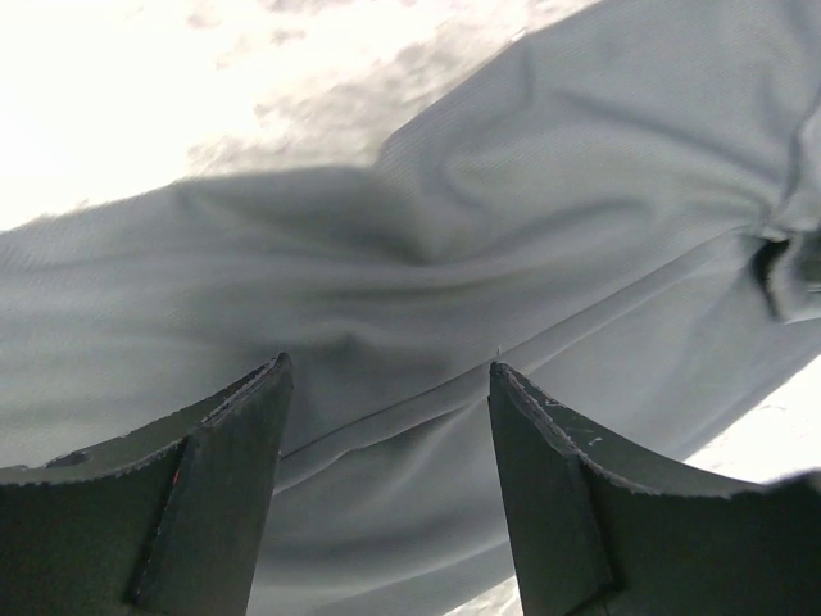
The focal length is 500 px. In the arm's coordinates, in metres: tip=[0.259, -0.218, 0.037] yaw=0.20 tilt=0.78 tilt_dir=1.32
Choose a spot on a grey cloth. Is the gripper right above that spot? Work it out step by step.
Grey cloth: at (568, 223)
Going straight down, the gripper lands at: (360, 348)
Gap right in the image ≈ 0.082 m
Gap up in the image ≈ 0.044 m
Image right, in the arm's axes = (cos(yaw), sin(yaw)) = (cos(0.20), sin(0.20)) = (0.980, 0.199)
Image up, in the arm's axes = (-sin(yaw), cos(yaw)) = (-0.199, 0.980)
Move = gap right · image right + gap up · image up = 0.082 · (0.980, 0.199) + 0.044 · (-0.199, 0.980) = (0.072, 0.059) m
Goal = tip + move = (0.259, -0.218) + (0.072, 0.059) = (0.331, -0.159) m
Length of the move = √(0.072² + 0.059²) = 0.093 m
Lined up (within 0.02 m)? 0.093 ≥ 0.02, so no
